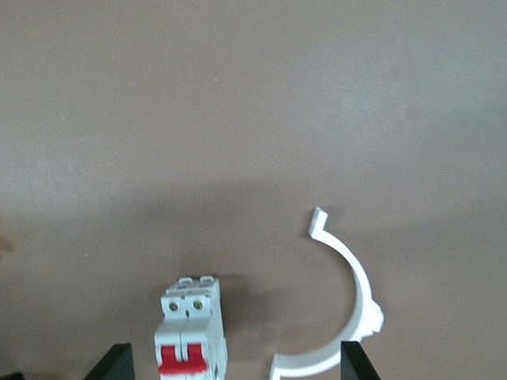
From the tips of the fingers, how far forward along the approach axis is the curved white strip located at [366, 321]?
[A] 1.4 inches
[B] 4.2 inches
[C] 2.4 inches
[B] 4.2 inches
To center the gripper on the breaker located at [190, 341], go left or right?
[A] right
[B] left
[B] left
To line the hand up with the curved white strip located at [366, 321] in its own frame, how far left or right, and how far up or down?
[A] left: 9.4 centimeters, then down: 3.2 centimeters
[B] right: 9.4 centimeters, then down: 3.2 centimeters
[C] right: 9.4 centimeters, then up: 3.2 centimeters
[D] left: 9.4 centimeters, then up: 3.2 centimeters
[B] right: 9.4 centimeters, then down: 3.2 centimeters
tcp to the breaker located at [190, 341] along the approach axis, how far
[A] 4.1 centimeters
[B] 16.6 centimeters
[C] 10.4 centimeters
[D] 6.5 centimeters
[D] 6.5 centimeters
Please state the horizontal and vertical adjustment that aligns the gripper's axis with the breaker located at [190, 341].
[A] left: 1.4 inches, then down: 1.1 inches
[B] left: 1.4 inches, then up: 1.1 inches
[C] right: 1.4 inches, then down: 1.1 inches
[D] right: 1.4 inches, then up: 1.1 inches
[A] left: 1.4 inches, then down: 1.1 inches
